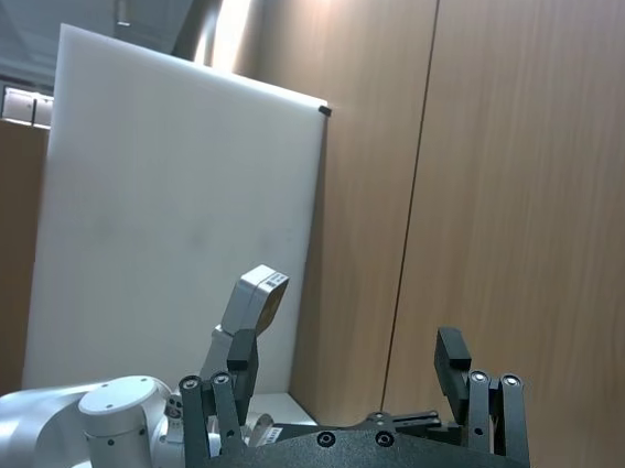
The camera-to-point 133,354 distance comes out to 87.3 cm.
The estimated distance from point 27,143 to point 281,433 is 72.7 cm.
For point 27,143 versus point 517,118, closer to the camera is point 517,118.
